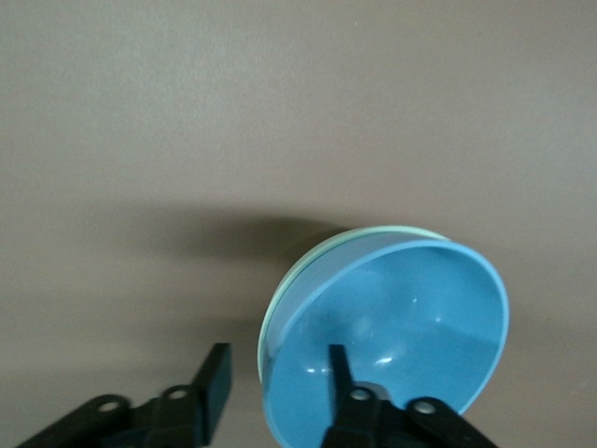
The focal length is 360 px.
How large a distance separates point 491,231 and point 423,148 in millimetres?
76

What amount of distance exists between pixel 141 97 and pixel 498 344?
9.06 inches

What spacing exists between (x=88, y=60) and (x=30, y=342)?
165 millimetres

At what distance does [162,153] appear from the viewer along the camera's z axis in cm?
20.3

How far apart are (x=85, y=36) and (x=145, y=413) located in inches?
7.28

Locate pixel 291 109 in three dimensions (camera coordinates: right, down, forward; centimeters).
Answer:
(-0.6, -6.9, 21.0)

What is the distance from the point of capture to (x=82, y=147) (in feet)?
0.644

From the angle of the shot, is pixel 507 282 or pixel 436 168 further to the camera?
pixel 507 282

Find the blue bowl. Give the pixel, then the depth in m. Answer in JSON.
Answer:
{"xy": [410, 317], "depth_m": 0.221}

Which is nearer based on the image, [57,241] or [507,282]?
[57,241]

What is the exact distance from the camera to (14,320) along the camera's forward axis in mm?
209

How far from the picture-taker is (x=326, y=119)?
21.4 centimetres

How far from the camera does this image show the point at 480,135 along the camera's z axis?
0.231m

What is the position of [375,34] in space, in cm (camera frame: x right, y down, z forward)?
(4.3, -11.3, 20.9)

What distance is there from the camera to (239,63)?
0.200 metres

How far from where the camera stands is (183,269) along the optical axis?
0.218 meters

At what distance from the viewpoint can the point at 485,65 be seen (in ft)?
0.731

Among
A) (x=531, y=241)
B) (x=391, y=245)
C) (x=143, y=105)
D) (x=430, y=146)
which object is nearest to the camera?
(x=391, y=245)
